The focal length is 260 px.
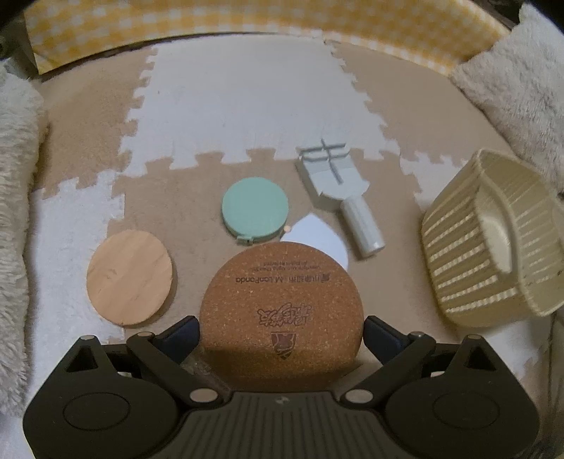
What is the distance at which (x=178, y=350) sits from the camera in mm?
115

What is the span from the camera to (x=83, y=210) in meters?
0.179

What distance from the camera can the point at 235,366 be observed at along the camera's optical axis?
12.9 cm

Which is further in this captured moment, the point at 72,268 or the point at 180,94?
the point at 180,94

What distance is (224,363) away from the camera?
0.130 m

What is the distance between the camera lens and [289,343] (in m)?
0.130

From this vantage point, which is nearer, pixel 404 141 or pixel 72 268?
pixel 72 268

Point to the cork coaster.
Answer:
[282,311]

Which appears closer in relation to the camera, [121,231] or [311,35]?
[121,231]

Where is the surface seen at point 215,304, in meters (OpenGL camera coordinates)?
(-0.036, -0.026, -0.139)

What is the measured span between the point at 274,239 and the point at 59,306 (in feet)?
0.604

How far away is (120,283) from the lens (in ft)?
0.502

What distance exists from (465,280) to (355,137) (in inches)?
7.31

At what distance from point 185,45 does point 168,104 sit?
0.169m

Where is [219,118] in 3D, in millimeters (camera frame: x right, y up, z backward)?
(-63, 141, -235)

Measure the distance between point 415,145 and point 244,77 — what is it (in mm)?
227

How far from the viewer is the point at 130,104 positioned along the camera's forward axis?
8.96 inches

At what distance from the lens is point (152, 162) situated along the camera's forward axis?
0.206m
